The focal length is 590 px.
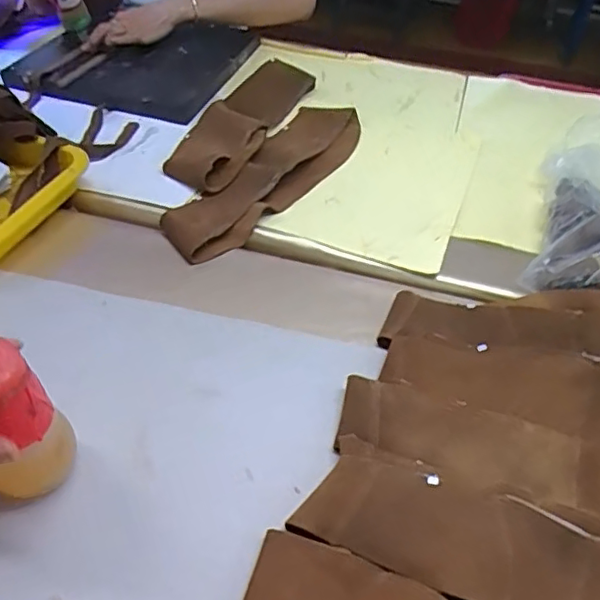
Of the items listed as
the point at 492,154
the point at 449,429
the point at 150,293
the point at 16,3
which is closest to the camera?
the point at 449,429

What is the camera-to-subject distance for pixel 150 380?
0.529 metres

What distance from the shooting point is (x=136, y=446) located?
0.482 metres

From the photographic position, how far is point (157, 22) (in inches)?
36.27

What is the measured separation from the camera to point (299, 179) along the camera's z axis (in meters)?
0.732

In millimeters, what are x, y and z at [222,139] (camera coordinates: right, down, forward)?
(-98, -203, 746)

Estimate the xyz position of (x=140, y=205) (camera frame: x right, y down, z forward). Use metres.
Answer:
(-0.186, -0.110, 0.689)

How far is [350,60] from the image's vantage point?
3.259ft

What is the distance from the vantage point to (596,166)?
0.731 meters

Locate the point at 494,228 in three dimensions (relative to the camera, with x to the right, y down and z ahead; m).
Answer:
(0.227, -0.084, 0.691)

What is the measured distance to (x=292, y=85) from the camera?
866 millimetres

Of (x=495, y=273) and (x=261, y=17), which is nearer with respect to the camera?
(x=495, y=273)

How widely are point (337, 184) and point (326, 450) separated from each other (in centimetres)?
37.7

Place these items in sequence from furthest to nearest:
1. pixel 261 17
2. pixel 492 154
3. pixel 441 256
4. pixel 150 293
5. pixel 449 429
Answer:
pixel 261 17, pixel 492 154, pixel 441 256, pixel 150 293, pixel 449 429

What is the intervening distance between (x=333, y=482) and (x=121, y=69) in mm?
710

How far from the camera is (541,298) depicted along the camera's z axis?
0.574 metres

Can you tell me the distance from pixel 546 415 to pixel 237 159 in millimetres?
462

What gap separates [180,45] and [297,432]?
70.4 centimetres

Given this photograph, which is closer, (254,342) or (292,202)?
(254,342)

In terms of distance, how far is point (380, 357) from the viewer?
55.7cm

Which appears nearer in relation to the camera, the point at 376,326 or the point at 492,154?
the point at 376,326

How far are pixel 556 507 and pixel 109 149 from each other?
64.2 cm

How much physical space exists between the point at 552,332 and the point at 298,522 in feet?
0.971
